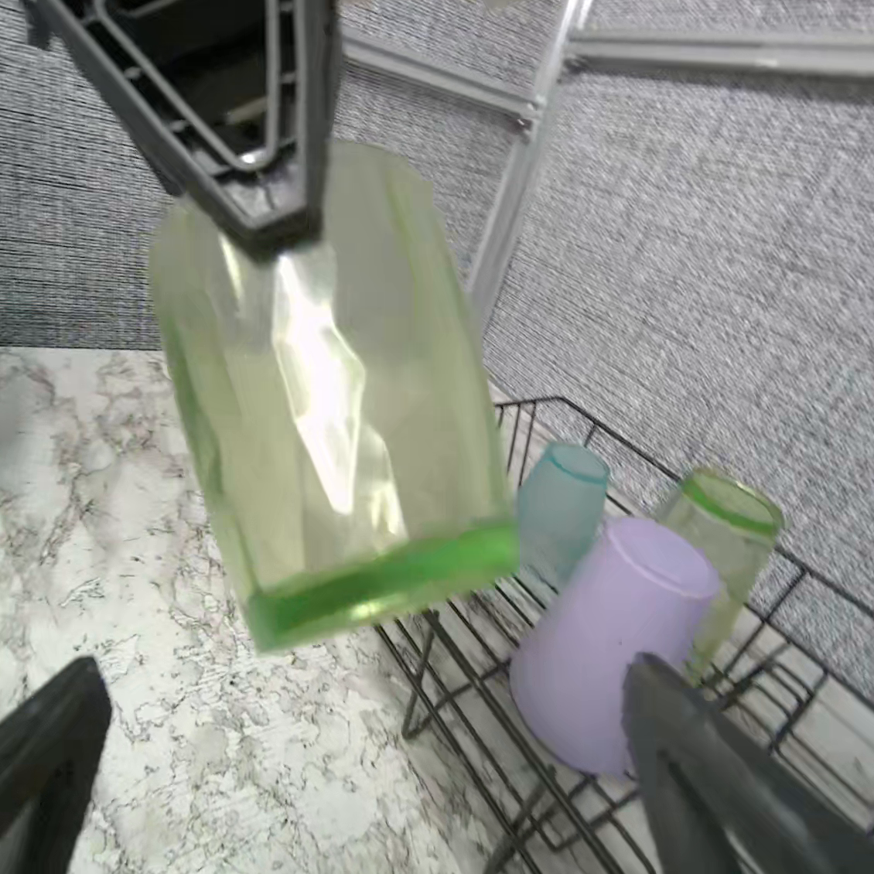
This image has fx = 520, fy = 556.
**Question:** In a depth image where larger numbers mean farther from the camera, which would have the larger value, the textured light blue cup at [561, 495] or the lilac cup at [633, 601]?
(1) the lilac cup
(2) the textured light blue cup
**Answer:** (2)

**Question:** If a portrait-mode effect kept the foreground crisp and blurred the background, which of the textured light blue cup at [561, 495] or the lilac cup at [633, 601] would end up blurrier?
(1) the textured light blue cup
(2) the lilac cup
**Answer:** (1)

